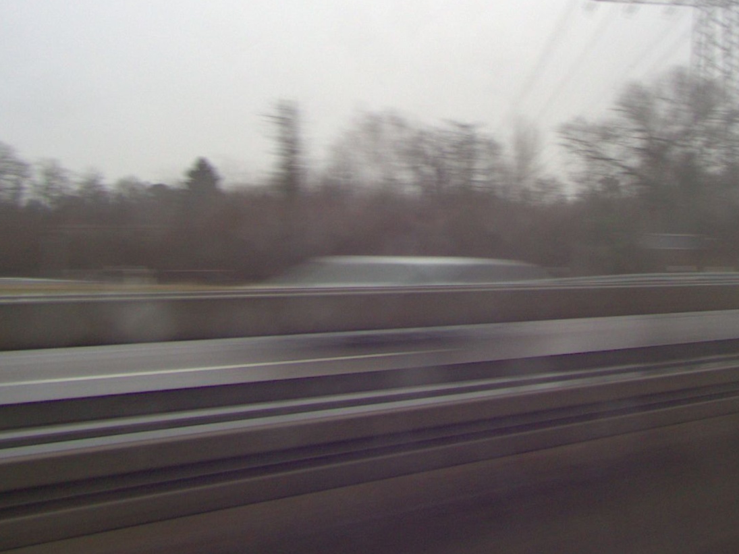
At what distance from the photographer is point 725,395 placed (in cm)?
422

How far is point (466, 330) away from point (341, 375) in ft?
2.72

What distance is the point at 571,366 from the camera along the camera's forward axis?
173 inches

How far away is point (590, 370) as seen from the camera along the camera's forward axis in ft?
13.6

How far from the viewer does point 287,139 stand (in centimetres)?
5411

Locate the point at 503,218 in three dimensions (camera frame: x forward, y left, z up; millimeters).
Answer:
(46539, -9516, 4030)

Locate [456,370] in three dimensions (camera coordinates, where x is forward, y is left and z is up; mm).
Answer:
(4211, -552, -562)

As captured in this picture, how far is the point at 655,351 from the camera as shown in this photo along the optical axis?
511 centimetres

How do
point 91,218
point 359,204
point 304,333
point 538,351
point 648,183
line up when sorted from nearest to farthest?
point 304,333 → point 538,351 → point 359,204 → point 91,218 → point 648,183

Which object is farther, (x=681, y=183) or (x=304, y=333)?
(x=681, y=183)

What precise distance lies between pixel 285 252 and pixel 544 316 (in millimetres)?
45012

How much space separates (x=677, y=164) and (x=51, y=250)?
4776 centimetres

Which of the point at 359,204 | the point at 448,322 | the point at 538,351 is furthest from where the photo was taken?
the point at 359,204

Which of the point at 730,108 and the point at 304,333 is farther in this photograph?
the point at 730,108

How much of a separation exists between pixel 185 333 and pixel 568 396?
204cm

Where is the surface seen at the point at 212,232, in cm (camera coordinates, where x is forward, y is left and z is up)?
(4995, 1165, 325)

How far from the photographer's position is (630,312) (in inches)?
160

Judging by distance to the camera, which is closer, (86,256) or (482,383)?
(482,383)

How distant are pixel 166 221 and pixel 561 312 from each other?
56.3 m

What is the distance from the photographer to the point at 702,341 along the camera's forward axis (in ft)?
17.8

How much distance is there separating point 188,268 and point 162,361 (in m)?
41.0

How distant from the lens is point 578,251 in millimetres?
46523

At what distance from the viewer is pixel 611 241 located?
4535 centimetres
